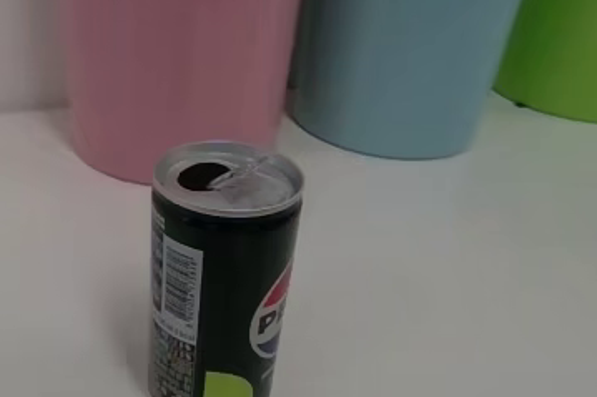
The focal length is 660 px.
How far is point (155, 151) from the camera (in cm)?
41.2
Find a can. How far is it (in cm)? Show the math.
Position in the image: (225, 286)
Endpoints: (150, 282), (288, 291)
Span in the image = √((288 − 150)² + (291 − 282)²) = 138 px
Physical span ≈ 5.0 cm
Distance = focal length × physical span / span in the image = 660 × 5.0 / 138 = 23.9 cm
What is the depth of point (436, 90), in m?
0.454
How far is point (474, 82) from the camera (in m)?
0.462
